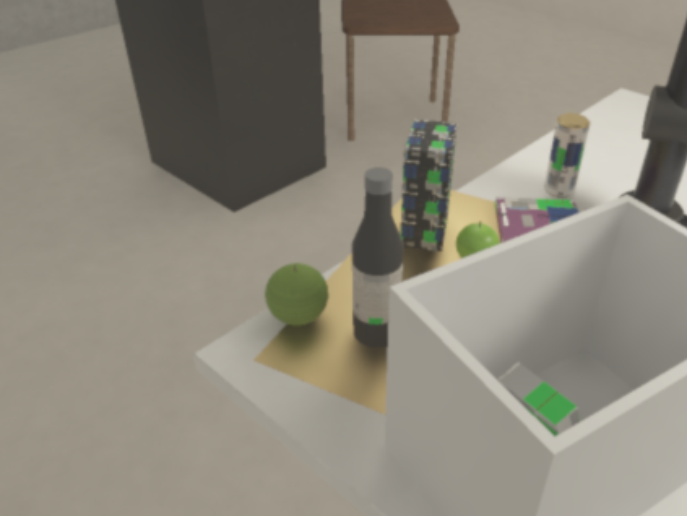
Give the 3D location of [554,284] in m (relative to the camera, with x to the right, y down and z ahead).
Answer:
(0.224, 0.028, 0.669)

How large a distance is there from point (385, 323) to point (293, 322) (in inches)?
4.63

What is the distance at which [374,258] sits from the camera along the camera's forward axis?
0.718m

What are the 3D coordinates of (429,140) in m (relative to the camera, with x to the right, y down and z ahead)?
(0.121, -0.165, 0.892)

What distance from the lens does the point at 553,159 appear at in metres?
1.048

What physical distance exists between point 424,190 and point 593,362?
32.3 centimetres

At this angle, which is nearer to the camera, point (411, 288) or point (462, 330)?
point (411, 288)

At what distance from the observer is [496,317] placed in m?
0.644

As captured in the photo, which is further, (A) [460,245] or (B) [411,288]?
(A) [460,245]

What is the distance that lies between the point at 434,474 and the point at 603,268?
30.2cm

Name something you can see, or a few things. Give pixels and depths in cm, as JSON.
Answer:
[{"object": "can", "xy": [566, 154], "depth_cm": 102.5}, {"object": "bottle", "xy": [375, 260], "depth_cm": 71.8}, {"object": "box", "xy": [427, 184], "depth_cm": 89.4}]

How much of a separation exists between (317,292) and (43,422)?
3.372 ft

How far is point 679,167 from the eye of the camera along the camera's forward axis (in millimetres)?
917

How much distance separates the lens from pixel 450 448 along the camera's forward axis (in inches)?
21.47

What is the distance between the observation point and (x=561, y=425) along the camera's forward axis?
58.5cm

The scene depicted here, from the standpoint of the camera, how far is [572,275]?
2.221 ft

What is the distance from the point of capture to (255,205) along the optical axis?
2245mm
